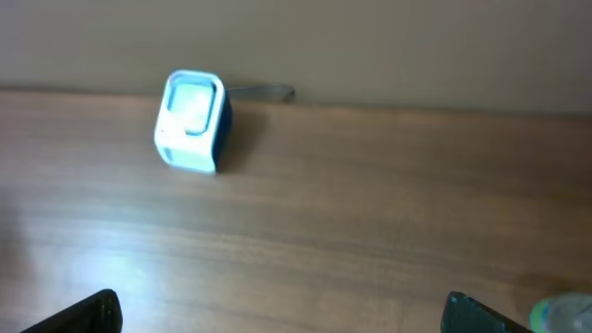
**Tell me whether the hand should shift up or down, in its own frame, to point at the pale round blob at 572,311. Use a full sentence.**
To aim directly at the pale round blob at 572,311, the end effector must shift, in its own frame, down.

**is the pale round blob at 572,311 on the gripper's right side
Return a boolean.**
True

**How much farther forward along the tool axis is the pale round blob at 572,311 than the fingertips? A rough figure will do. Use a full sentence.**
The gripper's remaining advance to be level with the pale round blob at 572,311 is 0.20 m.

